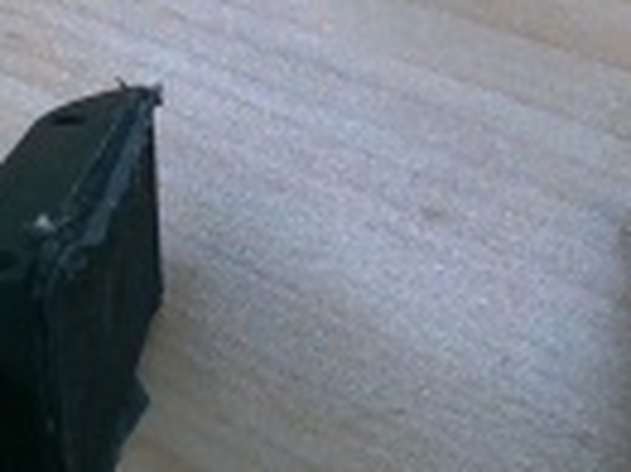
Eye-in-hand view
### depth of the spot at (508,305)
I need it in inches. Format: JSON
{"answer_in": 4.2}

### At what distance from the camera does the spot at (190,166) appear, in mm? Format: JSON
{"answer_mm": 115}

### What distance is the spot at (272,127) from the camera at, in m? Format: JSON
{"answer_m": 0.117}

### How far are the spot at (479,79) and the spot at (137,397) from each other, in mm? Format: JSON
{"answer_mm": 51}

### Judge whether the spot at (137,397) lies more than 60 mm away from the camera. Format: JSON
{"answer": true}

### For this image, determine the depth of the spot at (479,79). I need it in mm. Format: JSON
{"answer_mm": 119}

